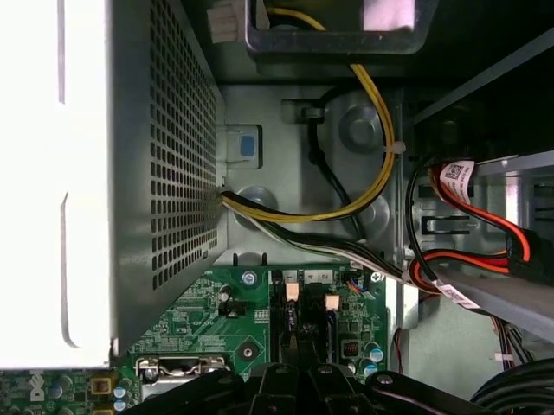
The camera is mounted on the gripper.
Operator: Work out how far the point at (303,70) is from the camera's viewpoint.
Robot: Roughly 7.2 in.
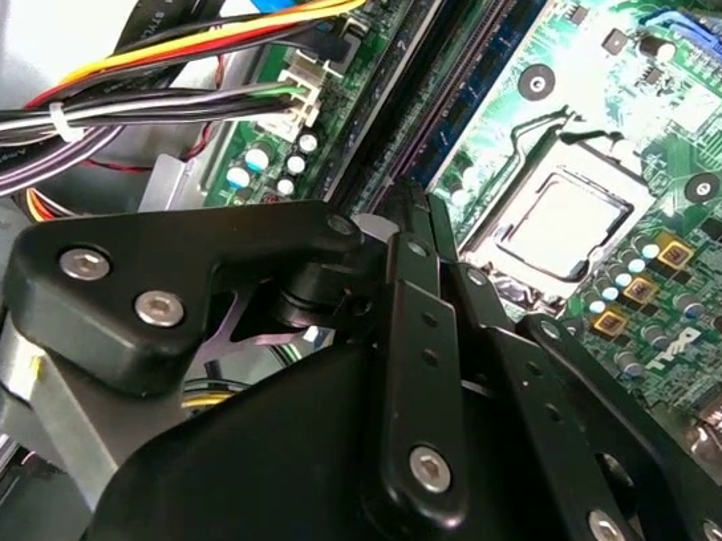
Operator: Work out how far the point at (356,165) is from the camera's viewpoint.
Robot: Roughly 6.9 in.
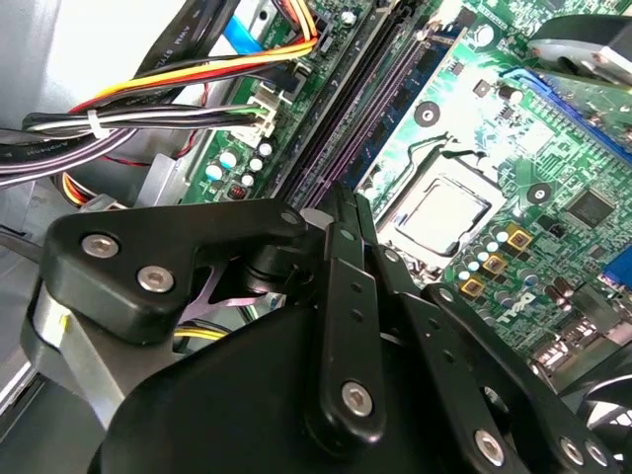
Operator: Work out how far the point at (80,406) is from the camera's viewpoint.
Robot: Roughly 8.6 in.
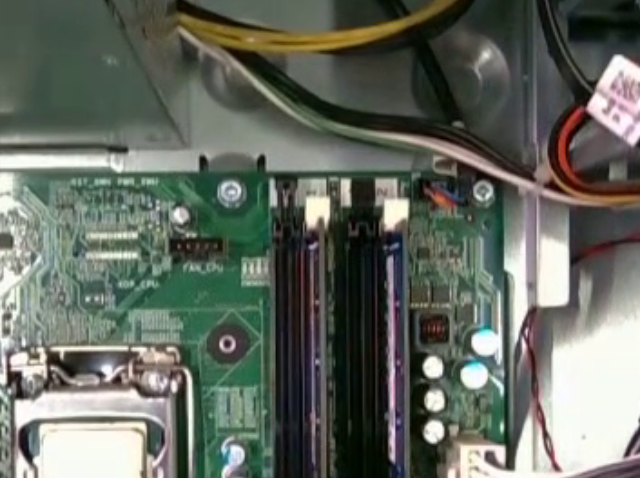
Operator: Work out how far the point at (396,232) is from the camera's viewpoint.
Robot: Roughly 7.5 in.
